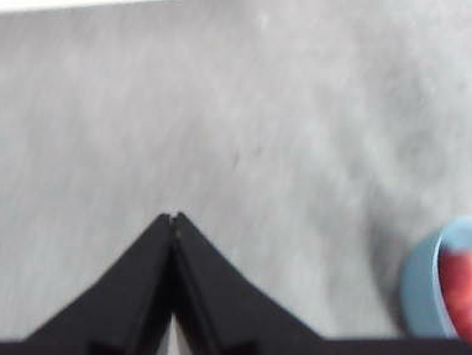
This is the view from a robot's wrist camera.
Operator question: is the blue bowl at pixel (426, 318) to the gripper's left in this view? -> No
Still short of the blue bowl after the jaws advance 10 cm straight ahead? -> Yes
